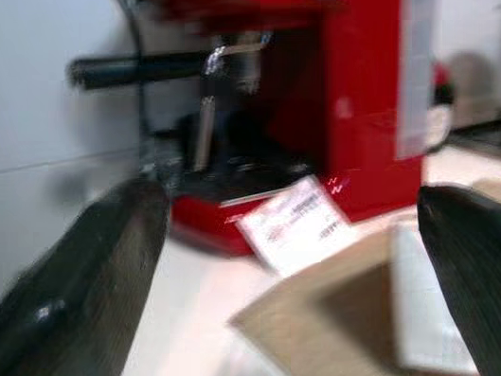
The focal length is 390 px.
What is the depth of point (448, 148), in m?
0.549
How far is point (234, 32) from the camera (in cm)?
30.0
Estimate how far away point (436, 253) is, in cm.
9.2
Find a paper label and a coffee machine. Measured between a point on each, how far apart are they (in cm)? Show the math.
Paper label: at (296, 229), depth ~ 30.3 cm
Coffee machine: at (313, 14), depth ~ 28.9 cm
Gap across the image ~ 16.5 cm
Depth gap = 30.3 - 28.9 = 1.4 cm
Distance = sqrt(gap across the image**2 + depth gap**2) = sqrt(16.5**2 + 1.4**2) = 16.6 cm
